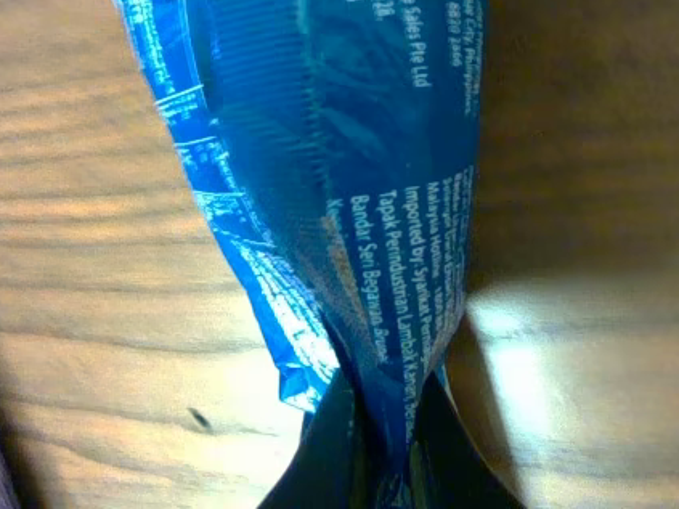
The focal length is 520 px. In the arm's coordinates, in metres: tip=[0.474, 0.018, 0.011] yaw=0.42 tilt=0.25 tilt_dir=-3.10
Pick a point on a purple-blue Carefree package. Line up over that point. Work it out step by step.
Purple-blue Carefree package: pixel (307, 29)
Spot straight below the gripper: (393, 349)
Offset right in the image ≈ -0.003 m
Offset up in the image ≈ 0.065 m
Image right, in the arm's axes = (cos(yaw), sin(yaw)) = (cos(0.42), sin(0.42)) = (0.913, 0.408)
Image up, in the arm's axes = (-sin(yaw), cos(yaw)) = (-0.408, 0.913)
Move = offset right · image right + offset up · image up = -0.003 · (0.913, 0.408) + 0.065 · (-0.408, 0.913) = (-0.029, 0.058) m
New position = tip + move = (0.474, 0.018) + (-0.029, 0.058) = (0.445, 0.076) m
Distance to move = √((-0.029)² + 0.058²) = 0.065 m
Lined up to begin with (within 0.02 m)? 0.065 ≥ 0.02, so no
